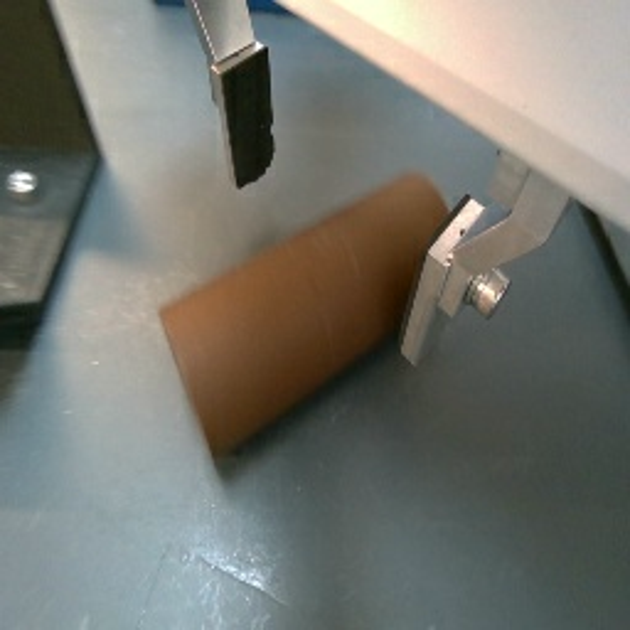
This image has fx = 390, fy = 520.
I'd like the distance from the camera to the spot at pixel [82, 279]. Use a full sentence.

The spot at pixel [82, 279] is at a depth of 0.163 metres.

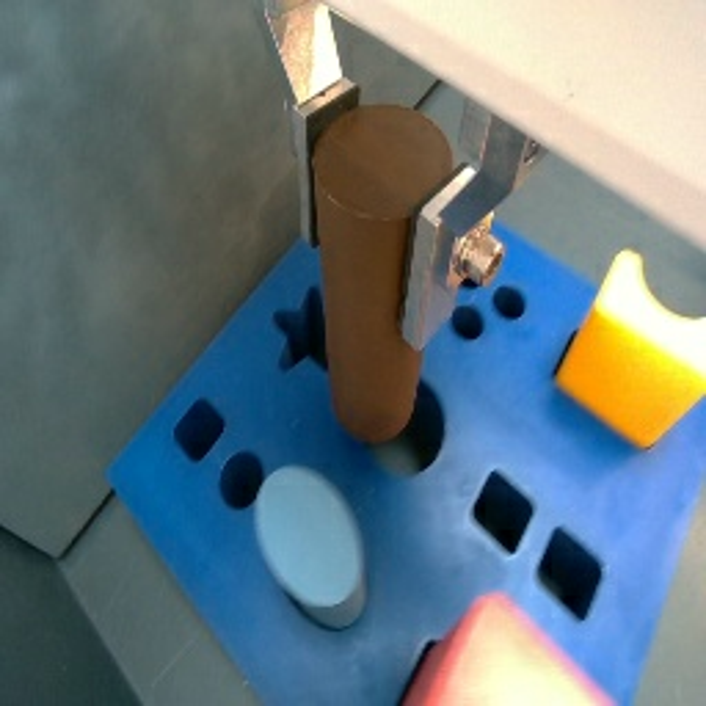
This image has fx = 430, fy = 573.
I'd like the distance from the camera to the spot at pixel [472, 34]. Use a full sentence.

The spot at pixel [472, 34] is at a depth of 0.068 metres.

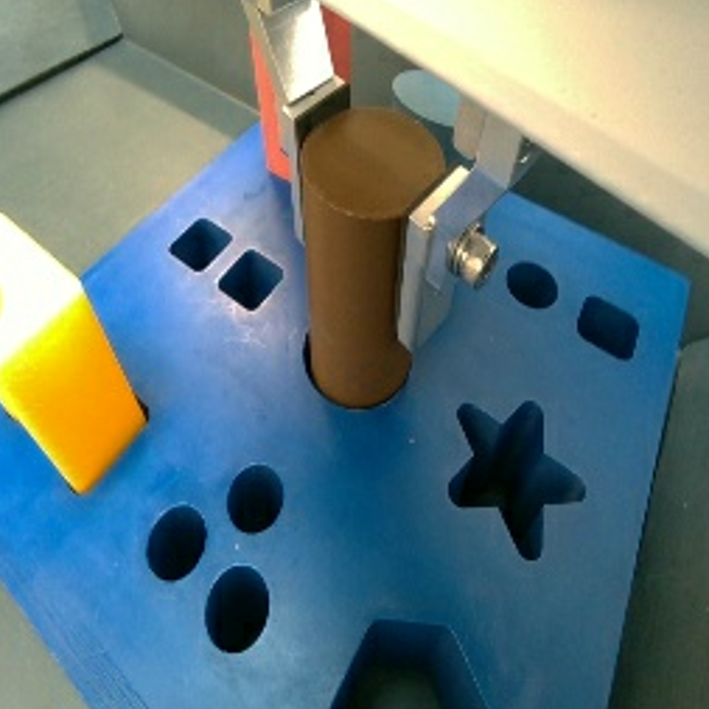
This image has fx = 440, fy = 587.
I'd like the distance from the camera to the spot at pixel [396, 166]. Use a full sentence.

The spot at pixel [396, 166] is at a depth of 0.124 metres.

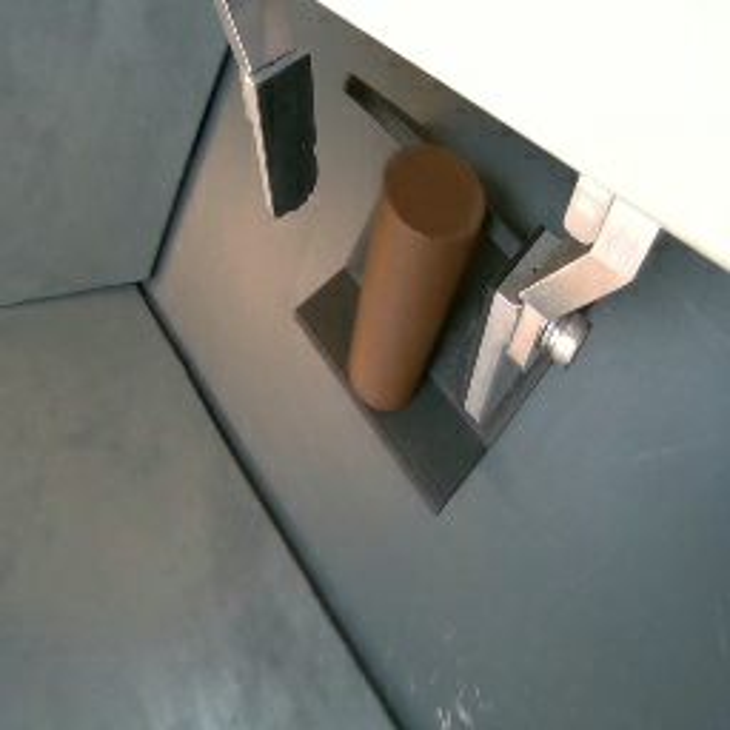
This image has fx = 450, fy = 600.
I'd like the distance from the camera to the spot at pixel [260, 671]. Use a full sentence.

The spot at pixel [260, 671] is at a depth of 0.296 metres.

